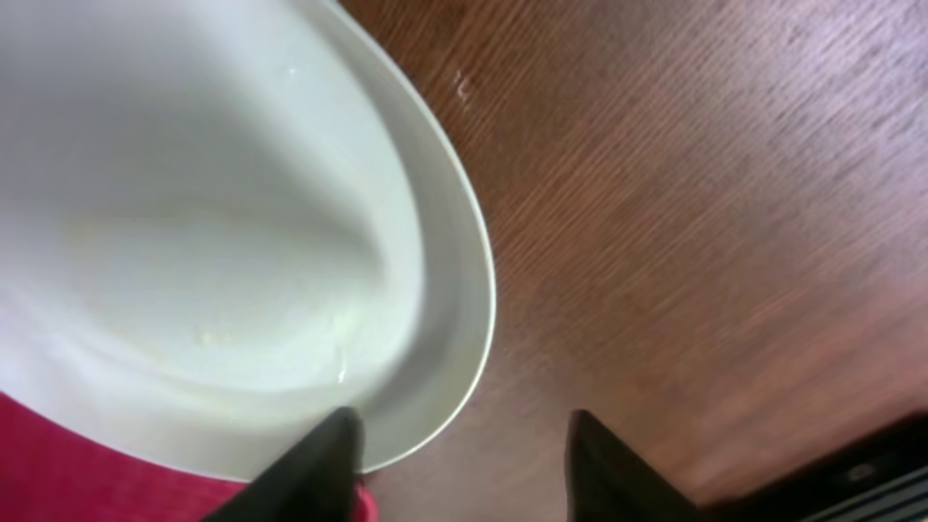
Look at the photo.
Going 1.3 inches along the direction the fingers point: short of the white plate seen at 168,94 still? Return JSON.
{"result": true}
what's the in-plane offset to the white plate seen at 168,94 from the tool tip's line
[inches] Return JSON. Positive means right and down.
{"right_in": -3.3, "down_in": -2.3}
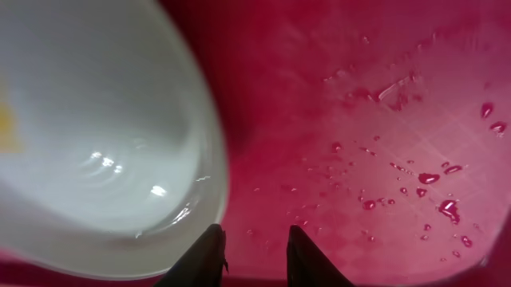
Going 2.2 inches along the direction the fingers point: short of the white plate seen at 114,168 still? Return JSON.
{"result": false}
what's the in-plane offset to the white plate seen at 114,168 from the tool tip's line
[inches] Return JSON. Use signs: + is right and down.
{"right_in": -2.8, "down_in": -0.2}
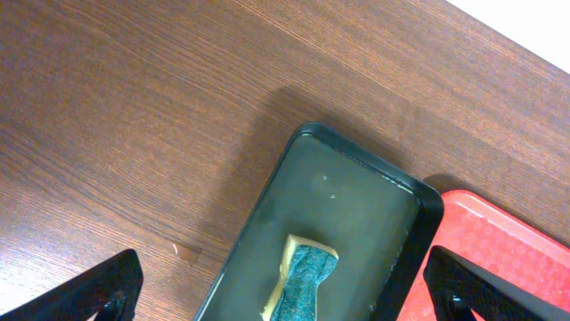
Going 20 inches along the direction the fingers point: short of the red tray seen at 482,233 still? Return JSON.
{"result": false}
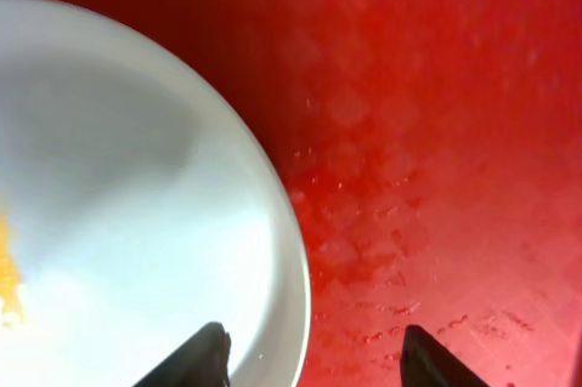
Going 4 inches along the direction the fingers point: short of the white plate seen at 116,155 still? Return JSON.
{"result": false}
